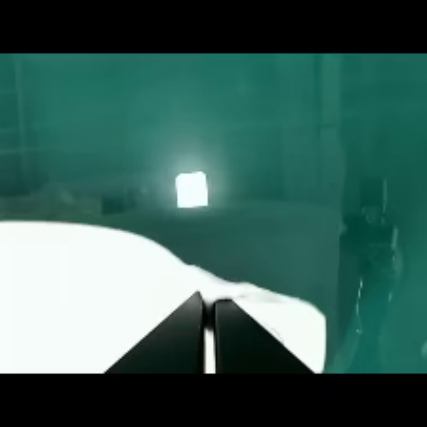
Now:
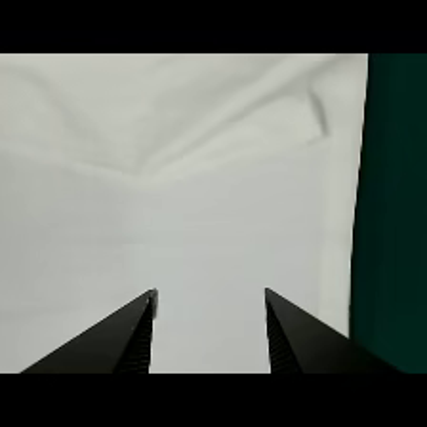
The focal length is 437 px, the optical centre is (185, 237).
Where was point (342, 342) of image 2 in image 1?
on the gripper
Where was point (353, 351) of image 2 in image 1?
on the gripper
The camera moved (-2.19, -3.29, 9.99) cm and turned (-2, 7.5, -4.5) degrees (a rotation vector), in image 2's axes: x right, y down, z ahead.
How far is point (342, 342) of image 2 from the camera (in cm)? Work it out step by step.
Same point in image 1: it moves with the camera, so can't triangulate
Depth by eye ≈ 12.3 cm
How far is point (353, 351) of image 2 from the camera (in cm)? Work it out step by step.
Same point in image 1: it moves with the camera, so can't triangulate
Depth by eye ≈ 11.7 cm
